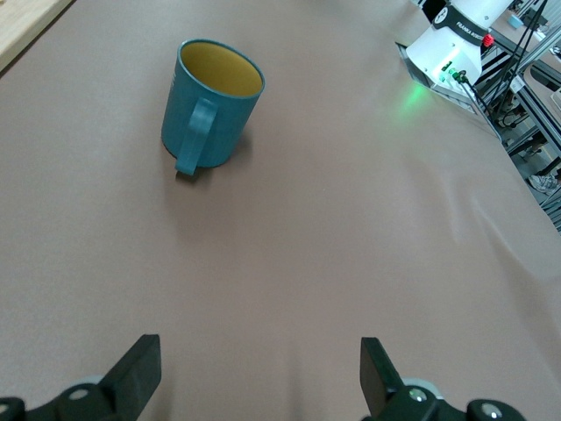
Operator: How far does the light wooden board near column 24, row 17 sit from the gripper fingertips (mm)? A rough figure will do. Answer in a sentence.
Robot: The light wooden board is 396 mm away.
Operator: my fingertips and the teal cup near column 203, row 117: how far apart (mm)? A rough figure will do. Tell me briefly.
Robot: Close to 184 mm.
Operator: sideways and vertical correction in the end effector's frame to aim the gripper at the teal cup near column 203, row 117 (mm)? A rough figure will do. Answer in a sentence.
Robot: To center the teal cup near column 203, row 117 on the tool axis, the gripper moves 53 mm to the left and 129 mm up.
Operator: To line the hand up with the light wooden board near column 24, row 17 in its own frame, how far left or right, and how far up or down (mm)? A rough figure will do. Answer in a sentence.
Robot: You'd move 247 mm to the left and 241 mm up.
